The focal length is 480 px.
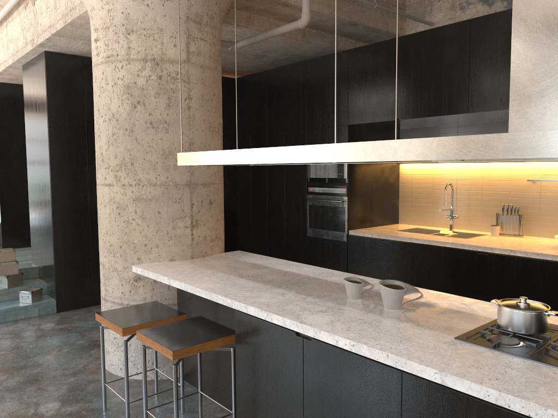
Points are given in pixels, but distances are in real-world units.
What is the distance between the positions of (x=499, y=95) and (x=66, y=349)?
456cm

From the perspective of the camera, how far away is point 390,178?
613cm

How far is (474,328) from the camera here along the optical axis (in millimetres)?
2169

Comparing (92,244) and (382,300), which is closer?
(382,300)

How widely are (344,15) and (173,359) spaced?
421 cm

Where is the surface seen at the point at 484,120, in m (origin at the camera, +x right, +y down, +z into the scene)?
(2.16, -0.94, 5.07)

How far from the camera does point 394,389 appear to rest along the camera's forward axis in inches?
73.6

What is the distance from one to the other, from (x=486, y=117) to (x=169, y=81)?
3.10 metres

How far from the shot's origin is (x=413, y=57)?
485 centimetres

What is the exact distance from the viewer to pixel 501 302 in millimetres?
2163

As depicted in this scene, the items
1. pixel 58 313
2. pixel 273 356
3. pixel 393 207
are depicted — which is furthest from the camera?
pixel 393 207

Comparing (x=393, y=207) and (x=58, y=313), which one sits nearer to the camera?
(x=58, y=313)

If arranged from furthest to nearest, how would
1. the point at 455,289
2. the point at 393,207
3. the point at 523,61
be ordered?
the point at 393,207 > the point at 455,289 > the point at 523,61

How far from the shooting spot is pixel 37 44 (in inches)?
204

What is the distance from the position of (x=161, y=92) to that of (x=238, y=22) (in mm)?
1766

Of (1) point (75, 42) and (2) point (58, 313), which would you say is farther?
(2) point (58, 313)

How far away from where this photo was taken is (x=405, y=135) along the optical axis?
242 inches

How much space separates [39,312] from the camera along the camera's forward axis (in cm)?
555

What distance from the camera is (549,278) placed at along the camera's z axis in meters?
4.00

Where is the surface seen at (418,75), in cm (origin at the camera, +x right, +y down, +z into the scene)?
(139, -133, 481)

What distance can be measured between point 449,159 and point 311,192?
13.8 feet

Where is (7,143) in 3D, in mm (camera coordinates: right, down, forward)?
(-4183, -1013, 7456)

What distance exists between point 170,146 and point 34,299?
3104 millimetres
